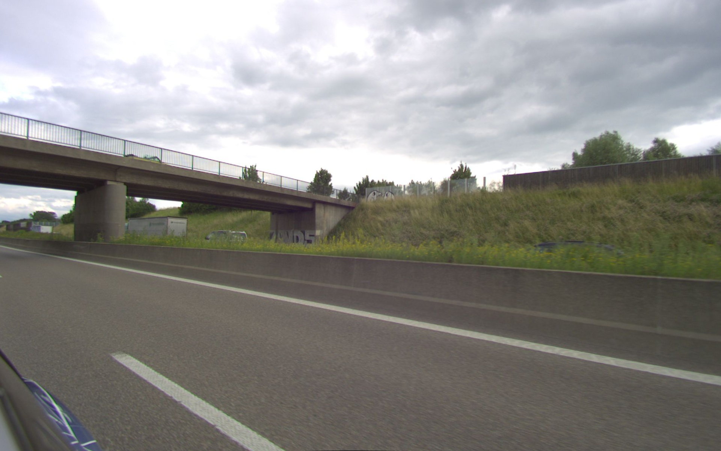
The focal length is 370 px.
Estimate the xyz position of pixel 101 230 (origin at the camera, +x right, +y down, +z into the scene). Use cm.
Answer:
(-1658, 41, 2453)

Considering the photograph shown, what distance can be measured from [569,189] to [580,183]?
5.04ft

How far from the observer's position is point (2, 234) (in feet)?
168

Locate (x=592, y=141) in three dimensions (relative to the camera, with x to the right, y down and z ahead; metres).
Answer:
(21.76, -7.35, 34.32)

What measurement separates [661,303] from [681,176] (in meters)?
32.4

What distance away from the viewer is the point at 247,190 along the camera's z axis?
34.5 m

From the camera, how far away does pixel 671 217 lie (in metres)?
24.8

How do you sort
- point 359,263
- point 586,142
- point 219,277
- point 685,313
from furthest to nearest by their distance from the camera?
1. point 586,142
2. point 219,277
3. point 359,263
4. point 685,313

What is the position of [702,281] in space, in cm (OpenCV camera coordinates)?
(405, 65, 436)

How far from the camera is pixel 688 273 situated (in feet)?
16.4

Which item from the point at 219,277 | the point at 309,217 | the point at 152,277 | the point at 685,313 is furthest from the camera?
the point at 309,217

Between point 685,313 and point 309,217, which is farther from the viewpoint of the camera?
point 309,217

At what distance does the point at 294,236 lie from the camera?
45061 mm

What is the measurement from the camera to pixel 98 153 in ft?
74.8

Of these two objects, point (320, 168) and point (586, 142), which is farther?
point (320, 168)

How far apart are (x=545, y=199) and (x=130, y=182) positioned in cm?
3286

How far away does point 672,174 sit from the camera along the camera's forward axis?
95.1 ft

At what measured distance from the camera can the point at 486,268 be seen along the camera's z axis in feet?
19.9

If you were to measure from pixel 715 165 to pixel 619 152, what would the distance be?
22.4 feet

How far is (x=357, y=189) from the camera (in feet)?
254

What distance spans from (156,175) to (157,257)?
577 inches

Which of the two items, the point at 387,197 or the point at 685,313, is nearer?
the point at 685,313

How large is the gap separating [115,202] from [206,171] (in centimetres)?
724
